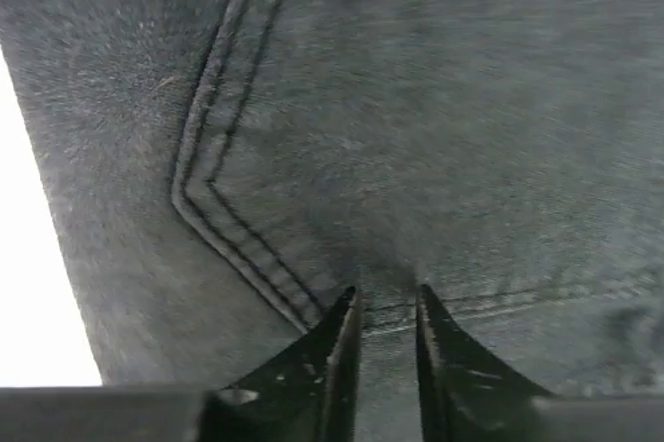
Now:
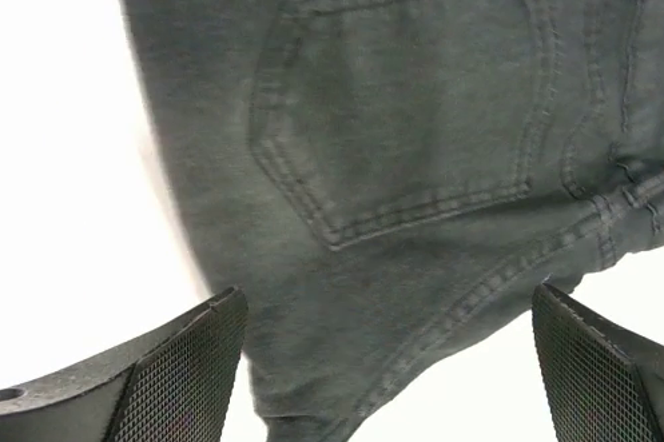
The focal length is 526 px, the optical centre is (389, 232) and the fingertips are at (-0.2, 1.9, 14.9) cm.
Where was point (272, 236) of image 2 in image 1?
[212, 335]
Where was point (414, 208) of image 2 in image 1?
[465, 300]
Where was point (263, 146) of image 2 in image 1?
[198, 192]
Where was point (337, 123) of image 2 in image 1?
[341, 156]
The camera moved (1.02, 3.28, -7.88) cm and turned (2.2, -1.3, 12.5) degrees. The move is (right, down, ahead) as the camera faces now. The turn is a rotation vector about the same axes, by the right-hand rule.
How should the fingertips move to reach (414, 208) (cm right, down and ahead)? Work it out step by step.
In image 1: (465, 300)
Lens distortion: small
Corrected for the turn = (465, 300) rotated by (-2.2, 1.3, -12.5) degrees = (493, 301)
Disparity in y = 301 − 208 = 93 px
Pixels from centre = 301 − 232 = 69 px
Depth = (focal length × move down − pixels from centre × move ahead) ÷ disparity = (526 × 3.28 − 69 × (-7.88)) ÷ 93 = (1725.28 − (-543.72)) ÷ 93 = 2269 ÷ 93 = 24.4 cm
Right of the camera = (x − centre x) × depth ÷ focal length = (414 − 389) × 24.4 ÷ 526 = 1.2 cm
Down from the camera = (y − centre y) × depth ÷ focal length = (208 − 232) × 24.4 ÷ 526 = -1.1 cm
From the fingertips = (right, down, depth) − fingertips = (1.2, -1.1, 24.4) − (-0.2, 1.9, 14.9) = (1.4, -3.0, 9.5) cm
Would closing now pinch that exact spot? no
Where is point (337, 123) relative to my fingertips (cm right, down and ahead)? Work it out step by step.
In image 1: (341, 156)
Lens distortion: small
Corrected for the turn = (341, 156) rotated by (-2.2, 1.3, -12.5) degrees = (340, 187)
Disparity in y = 187 − 123 = 64 px
Pixels from centre = 187 − 232 = -45 px
Depth = (focal length × move down − pixels from centre × move ahead) ÷ disparity = (526 × 3.28 − (-45) × (-7.88)) ÷ 64 = (1725.28 − 354.6) ÷ 64 = 1370.68 ÷ 64 = 21.4 cm
Right of the camera = (x − centre x) × depth ÷ focal length = (337 − 389) × 21.4 ÷ 526 = -2.1 cm
Down from the camera = (y − centre y) × depth ÷ focal length = (123 − 232) × 21.4 ÷ 526 = -4.4 cm
From the fingertips = (right, down, depth) − fingertips = (-2.1, -4.4, 21.4) − (-0.2, 1.9, 14.9) = (-1.9, -6.3, 6.5) cm
Would closing now pinch that exact spot? no
